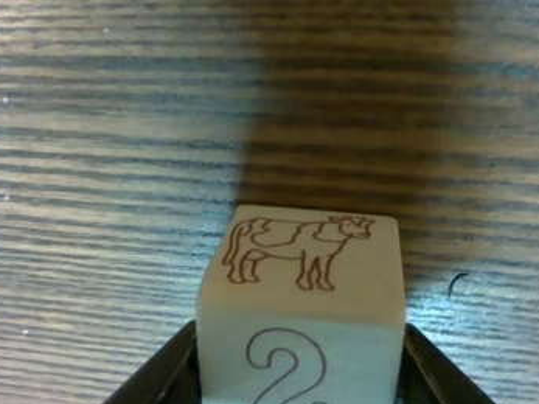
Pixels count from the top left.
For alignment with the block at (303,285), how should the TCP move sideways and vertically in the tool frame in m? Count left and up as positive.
(-0.001, 0.023)
